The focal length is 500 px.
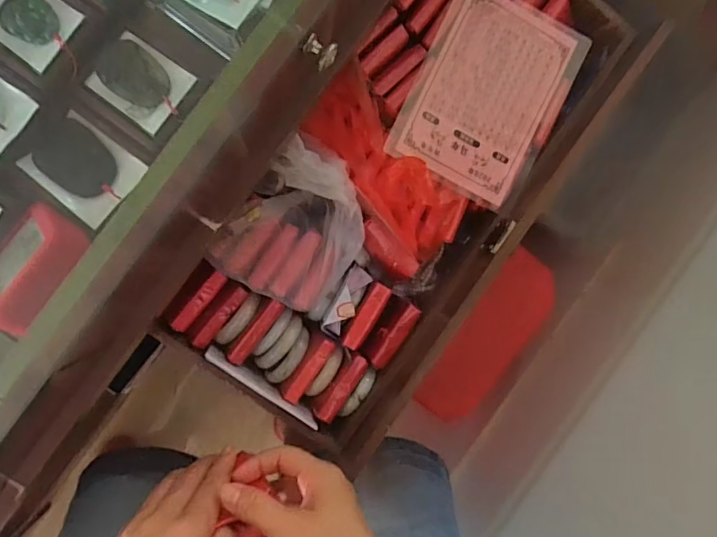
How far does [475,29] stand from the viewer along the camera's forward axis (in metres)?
0.536

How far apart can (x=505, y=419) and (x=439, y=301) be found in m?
0.335

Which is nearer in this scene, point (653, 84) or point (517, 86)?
point (517, 86)

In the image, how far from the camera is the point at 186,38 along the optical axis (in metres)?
0.357

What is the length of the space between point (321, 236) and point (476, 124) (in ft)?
0.680

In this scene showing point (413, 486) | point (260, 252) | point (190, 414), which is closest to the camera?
point (260, 252)

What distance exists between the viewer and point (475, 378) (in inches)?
29.52

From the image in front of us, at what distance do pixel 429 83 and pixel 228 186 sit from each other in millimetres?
245

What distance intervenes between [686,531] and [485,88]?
0.495 meters

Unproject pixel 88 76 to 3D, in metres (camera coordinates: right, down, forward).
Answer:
(-0.185, -0.132, 0.344)

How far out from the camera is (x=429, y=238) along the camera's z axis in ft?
1.768

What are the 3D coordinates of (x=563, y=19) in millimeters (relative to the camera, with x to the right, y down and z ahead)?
(233, -282, 568)

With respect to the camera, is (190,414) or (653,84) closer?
(653,84)

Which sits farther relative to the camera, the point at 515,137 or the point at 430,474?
the point at 430,474

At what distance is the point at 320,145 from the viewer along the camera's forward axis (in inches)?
19.27

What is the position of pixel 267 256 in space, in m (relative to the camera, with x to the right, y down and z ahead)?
(-0.096, -0.013, 0.526)

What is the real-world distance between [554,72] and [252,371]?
1.536 feet

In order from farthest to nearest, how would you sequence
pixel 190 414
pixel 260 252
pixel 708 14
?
pixel 190 414 > pixel 708 14 > pixel 260 252

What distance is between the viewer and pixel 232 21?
32.2 cm

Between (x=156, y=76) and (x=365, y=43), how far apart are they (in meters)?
0.262

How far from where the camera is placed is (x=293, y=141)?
47.0 centimetres

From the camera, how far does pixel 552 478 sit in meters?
0.640

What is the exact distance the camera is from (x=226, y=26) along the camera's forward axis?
32.4 centimetres
